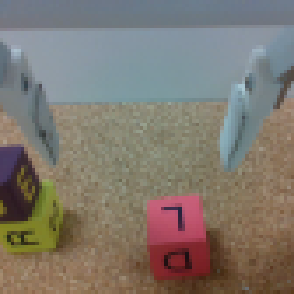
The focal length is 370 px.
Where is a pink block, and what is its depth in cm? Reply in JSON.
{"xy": [180, 236], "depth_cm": 20.6}
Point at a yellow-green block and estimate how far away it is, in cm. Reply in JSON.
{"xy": [33, 218], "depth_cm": 23.2}
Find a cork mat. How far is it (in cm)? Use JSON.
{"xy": [141, 176], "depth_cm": 29.5}
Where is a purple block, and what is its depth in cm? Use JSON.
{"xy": [19, 176], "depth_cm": 22.0}
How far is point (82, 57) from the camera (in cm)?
38.0
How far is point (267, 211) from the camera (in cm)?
25.4
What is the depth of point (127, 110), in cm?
37.1
